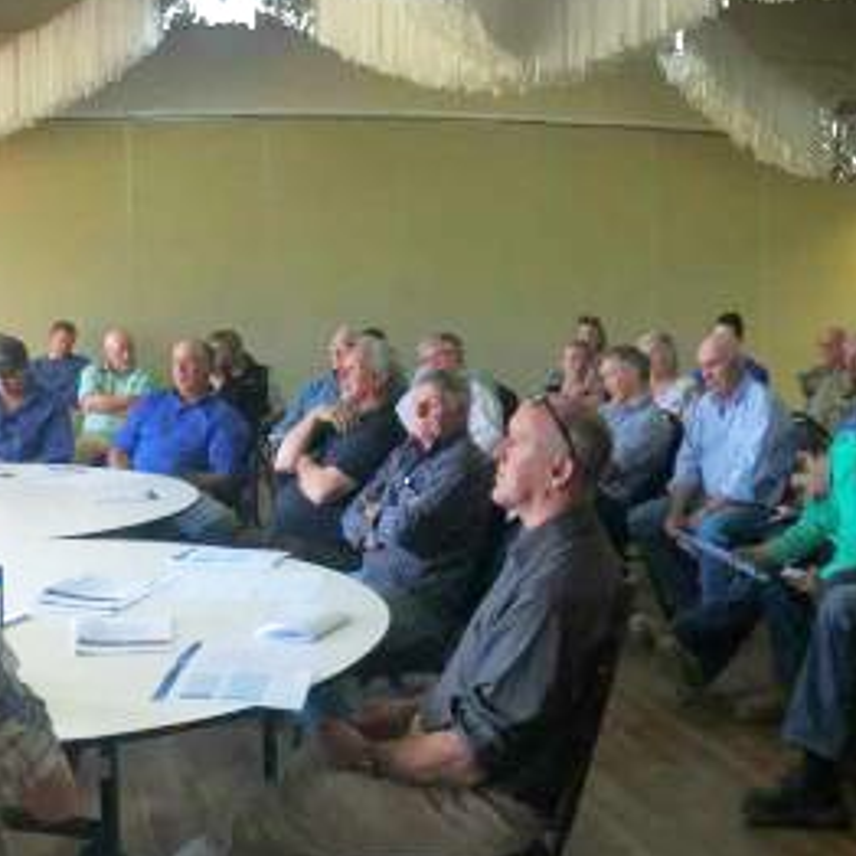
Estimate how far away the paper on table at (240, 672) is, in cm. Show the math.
Endpoints: (178, 672), (313, 681)
Real span ≈ 25.5 cm
Apparent span = √((313 − 178)² + (681 − 672)²) = 135 px
Focal length ≈ 1320 px
Distance = focal length × real span / apparent span = 1320 × 25.5 / 135 = 249.3 cm
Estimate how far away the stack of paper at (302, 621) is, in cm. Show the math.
Endpoints: (255, 634), (351, 618)
Real span ≈ 21.3 cm
Apparent span = √((351 − 255)² + (634 − 618)²) = 97 px
Distance = focal length × real span / apparent span = 1320 × 21.3 / 97 = 289.9 cm
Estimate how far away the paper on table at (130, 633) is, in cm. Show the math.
Endpoints: (72, 635), (176, 630)
Real span ≈ 21.8 cm
Apparent span = √((176 − 72)² + (635 − 630)²) = 104 px
Distance = focal length × real span / apparent span = 1320 × 21.8 / 104 = 276.7 cm
